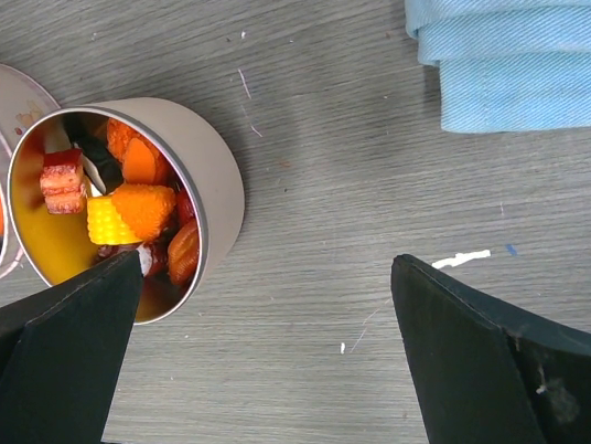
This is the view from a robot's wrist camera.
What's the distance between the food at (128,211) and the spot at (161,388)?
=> 6.6 inches
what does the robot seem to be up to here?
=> unclear, maybe handling a food container
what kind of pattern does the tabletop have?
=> grey wood grain
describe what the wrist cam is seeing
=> A cream container with a gold-coloured inside lies on its side at the left, holding chunks of food such as corn and orange pieces. A folded light blue cloth is at the top right, and part of a pale plate or bowl shows at the left edge. Two dark gripper fingers reach in from the bottom over a grey wooden surface with a few white marks.
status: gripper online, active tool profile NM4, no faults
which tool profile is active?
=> The active tool profile is NM4.
